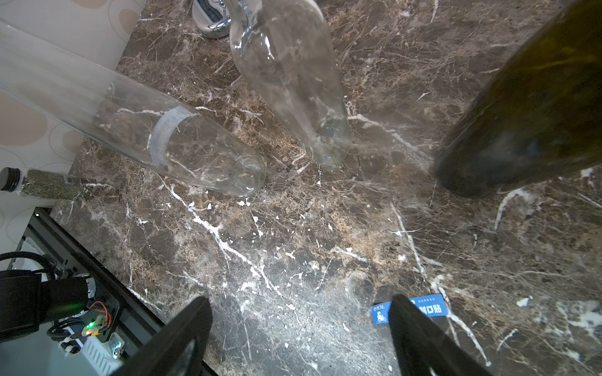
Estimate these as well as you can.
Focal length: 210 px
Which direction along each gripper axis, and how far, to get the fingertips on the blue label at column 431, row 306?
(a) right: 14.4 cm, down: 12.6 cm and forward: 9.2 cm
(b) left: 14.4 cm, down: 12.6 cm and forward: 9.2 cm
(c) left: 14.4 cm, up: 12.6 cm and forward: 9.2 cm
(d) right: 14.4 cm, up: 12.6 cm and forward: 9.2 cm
a
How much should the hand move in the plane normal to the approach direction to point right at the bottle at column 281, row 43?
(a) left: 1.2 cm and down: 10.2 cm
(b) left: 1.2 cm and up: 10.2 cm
b
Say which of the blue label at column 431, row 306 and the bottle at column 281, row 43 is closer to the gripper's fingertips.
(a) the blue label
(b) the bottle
b
